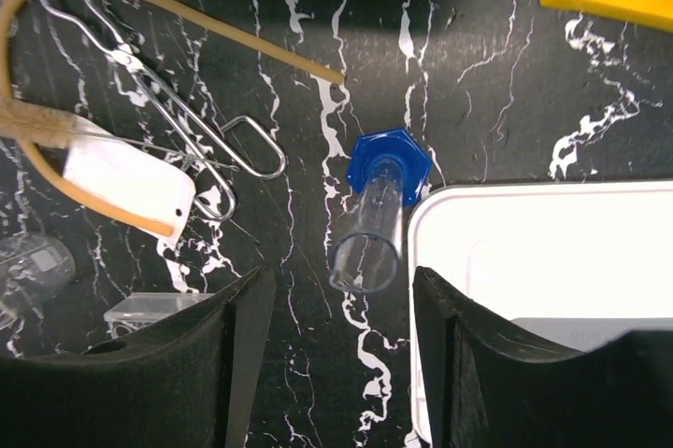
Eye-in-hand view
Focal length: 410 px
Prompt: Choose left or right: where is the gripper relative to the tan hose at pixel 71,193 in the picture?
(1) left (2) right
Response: (2) right

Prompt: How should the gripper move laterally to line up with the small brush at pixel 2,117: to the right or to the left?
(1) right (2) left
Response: (2) left

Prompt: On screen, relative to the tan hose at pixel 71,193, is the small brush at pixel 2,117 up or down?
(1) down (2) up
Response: (2) up

